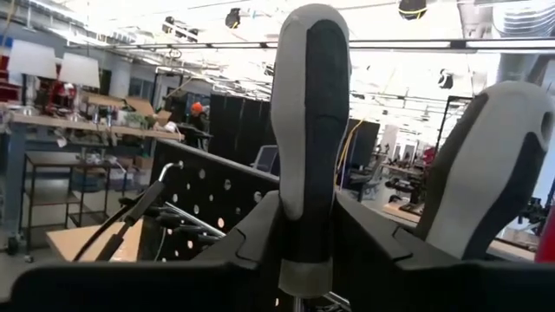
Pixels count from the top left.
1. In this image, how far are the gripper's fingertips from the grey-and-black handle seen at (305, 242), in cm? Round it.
2cm
